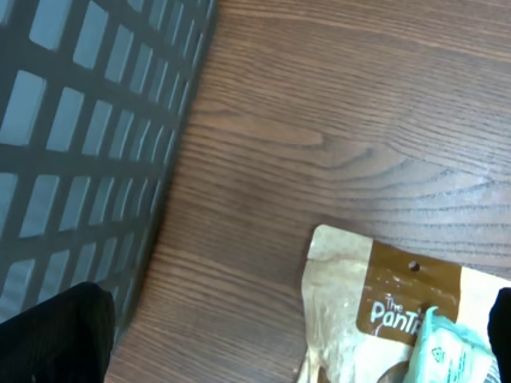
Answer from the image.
**Question:** If the image were rotated 180 degrees, which side would the brown snack bag at pixel column 373, row 286 be on, right or left?
**Answer:** left

**Question:** Suppose the grey basket at pixel column 61, row 36 and a cup placed at the exact middle of the image trade positions. Which way does the cup travel, right or left?
**Answer:** left

**Question:** After mirroring the image left-to-right, is the brown snack bag at pixel column 373, row 286 on the right or left side?
**Answer:** left

**Question:** Which half of a non-mirrored copy of this photo contains the part of the grey basket at pixel column 61, row 36, left or right?
**Answer:** left

